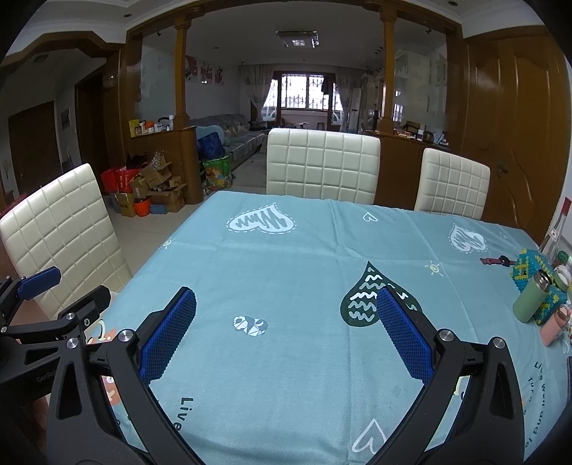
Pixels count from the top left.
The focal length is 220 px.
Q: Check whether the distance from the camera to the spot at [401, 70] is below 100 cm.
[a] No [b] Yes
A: a
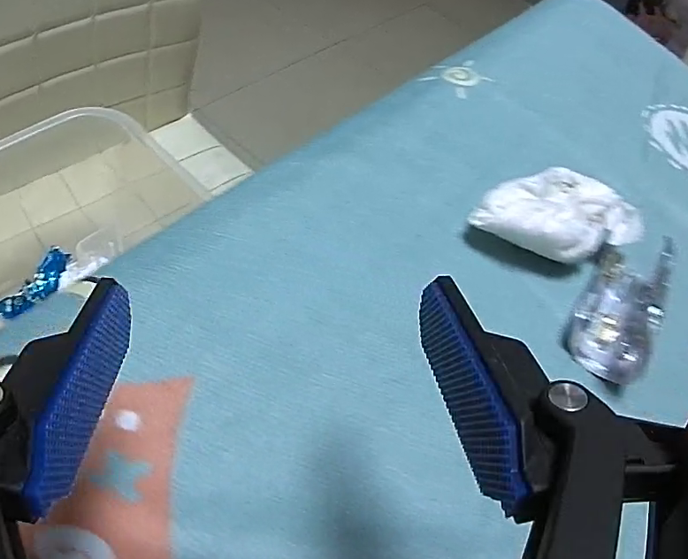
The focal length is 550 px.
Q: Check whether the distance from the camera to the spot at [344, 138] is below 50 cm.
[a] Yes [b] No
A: a
